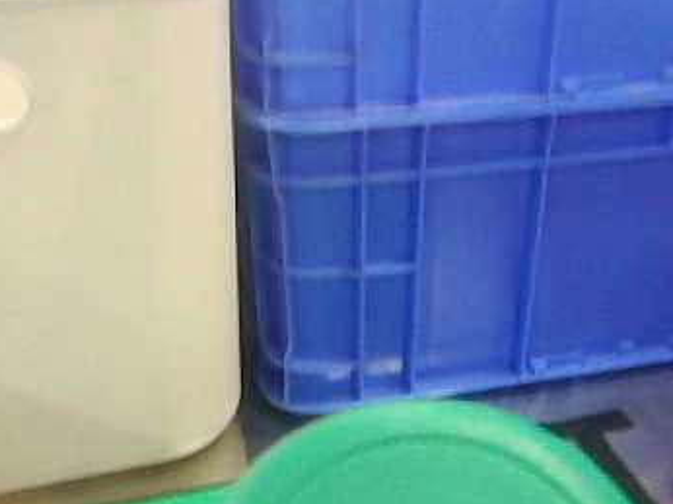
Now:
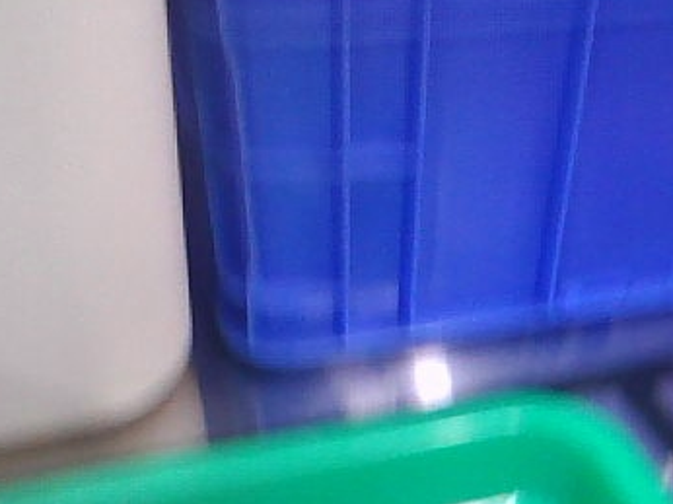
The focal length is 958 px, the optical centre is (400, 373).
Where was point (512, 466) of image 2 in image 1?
hidden
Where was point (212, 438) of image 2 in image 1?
hidden
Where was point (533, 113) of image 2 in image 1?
[505, 230]
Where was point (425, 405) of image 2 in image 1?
hidden
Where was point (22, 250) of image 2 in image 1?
[129, 335]
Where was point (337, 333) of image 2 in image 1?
[354, 395]
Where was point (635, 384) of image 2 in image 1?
[587, 431]
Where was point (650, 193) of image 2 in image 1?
[599, 288]
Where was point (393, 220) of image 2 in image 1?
[399, 310]
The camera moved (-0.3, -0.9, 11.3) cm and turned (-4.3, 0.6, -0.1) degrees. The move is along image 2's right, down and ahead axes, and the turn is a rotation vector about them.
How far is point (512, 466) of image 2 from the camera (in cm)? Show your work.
In image 1: hidden, so can't triangulate
Estimated depth ≈ 33.8 cm
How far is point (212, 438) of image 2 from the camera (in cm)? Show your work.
In image 1: hidden, so can't triangulate
Estimated depth ≈ 37.0 cm
